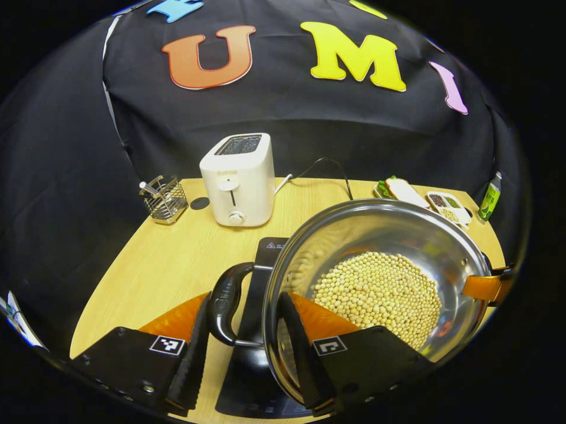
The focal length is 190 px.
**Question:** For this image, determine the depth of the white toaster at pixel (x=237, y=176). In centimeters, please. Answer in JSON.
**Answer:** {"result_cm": 29.1}

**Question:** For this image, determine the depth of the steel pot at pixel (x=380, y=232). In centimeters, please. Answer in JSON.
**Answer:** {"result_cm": 21.1}

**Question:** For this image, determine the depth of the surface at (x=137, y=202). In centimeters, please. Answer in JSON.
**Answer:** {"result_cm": 55.4}

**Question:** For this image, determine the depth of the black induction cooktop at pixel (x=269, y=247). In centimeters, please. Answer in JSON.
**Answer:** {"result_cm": 27.5}

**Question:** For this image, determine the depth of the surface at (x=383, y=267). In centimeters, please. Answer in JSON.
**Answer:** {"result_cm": 19.9}

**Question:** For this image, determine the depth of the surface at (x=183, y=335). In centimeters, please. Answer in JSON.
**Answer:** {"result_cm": 6.8}

